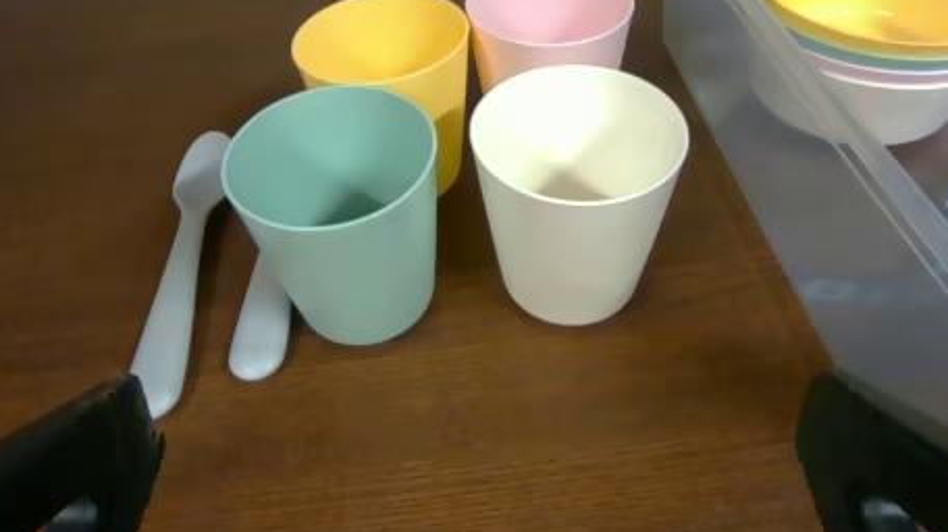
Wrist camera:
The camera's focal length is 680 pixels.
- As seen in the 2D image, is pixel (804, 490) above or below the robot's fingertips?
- below
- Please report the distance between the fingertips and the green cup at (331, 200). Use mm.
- 209 mm
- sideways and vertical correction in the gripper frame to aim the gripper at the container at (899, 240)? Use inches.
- right 4.8 in and down 1.3 in
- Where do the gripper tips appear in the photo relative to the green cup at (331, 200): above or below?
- below
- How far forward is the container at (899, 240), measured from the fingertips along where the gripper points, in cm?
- 9.6 cm
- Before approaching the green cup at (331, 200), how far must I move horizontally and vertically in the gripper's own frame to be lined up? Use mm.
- left 66 mm and down 68 mm
